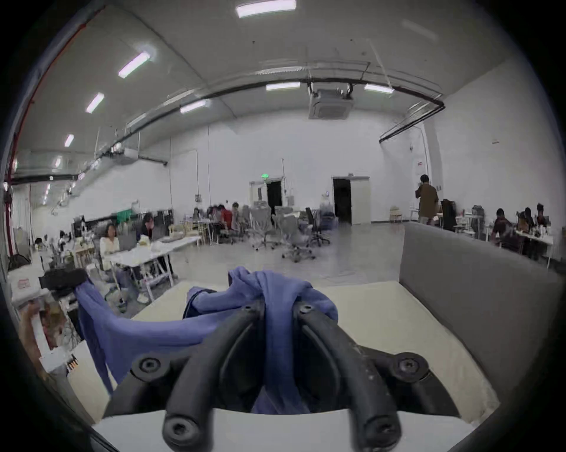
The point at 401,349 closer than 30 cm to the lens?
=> no
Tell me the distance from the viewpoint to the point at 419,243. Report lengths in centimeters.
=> 103
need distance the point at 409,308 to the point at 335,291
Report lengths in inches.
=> 23
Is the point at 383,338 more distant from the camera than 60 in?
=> no
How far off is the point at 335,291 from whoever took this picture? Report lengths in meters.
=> 1.18
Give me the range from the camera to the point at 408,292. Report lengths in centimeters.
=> 99
